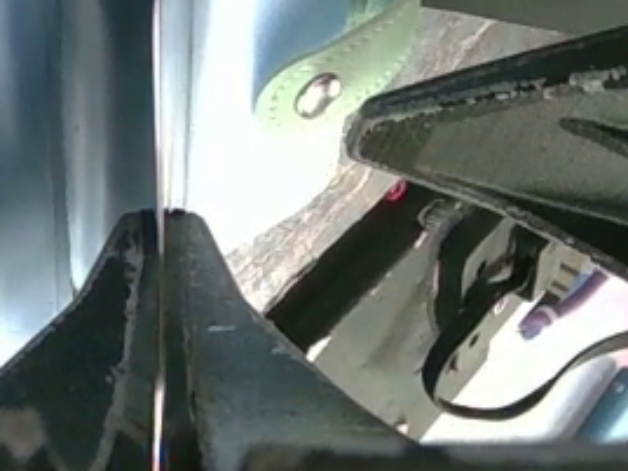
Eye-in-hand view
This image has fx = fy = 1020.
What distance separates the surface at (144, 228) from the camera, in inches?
5.2 in

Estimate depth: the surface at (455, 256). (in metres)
0.322 m

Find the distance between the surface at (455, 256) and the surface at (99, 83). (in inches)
7.3 in

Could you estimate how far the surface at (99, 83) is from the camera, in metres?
0.156 m

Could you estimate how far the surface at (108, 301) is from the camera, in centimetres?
10.5 cm

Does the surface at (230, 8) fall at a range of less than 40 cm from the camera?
yes

